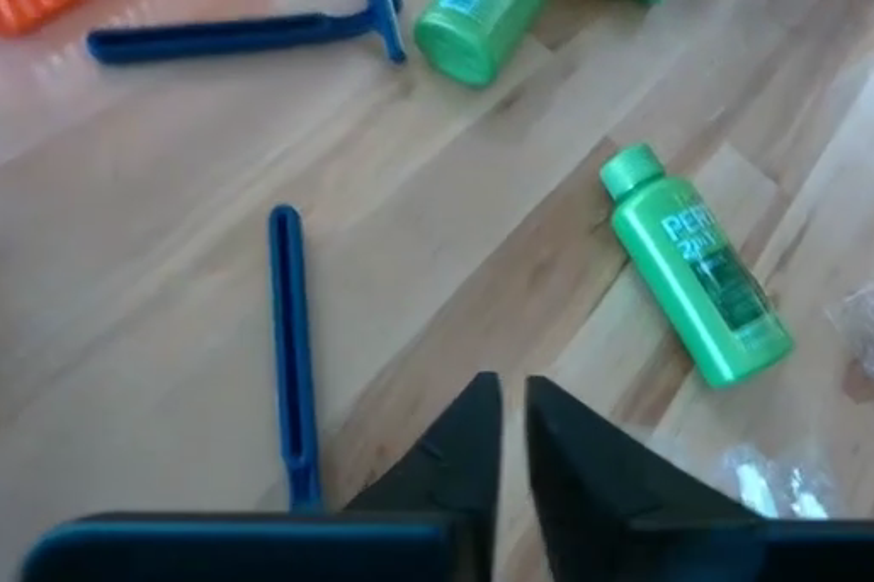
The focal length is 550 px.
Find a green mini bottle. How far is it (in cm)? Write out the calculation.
Pixel: (706, 290)
Edges: (622, 152), (756, 371)
Apparent size = sqrt((756 - 622)**2 + (371 - 152)**2) = 257 px
Actual size ~ 10.0 cm
Depth = focal length * actual size / apparent size = 550 * 10.0 / 257 = 21.4 cm
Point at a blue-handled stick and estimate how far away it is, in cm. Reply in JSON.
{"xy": [283, 227], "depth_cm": 18.9}
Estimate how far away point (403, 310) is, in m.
0.197
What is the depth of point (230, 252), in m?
0.188
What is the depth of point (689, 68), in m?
0.288
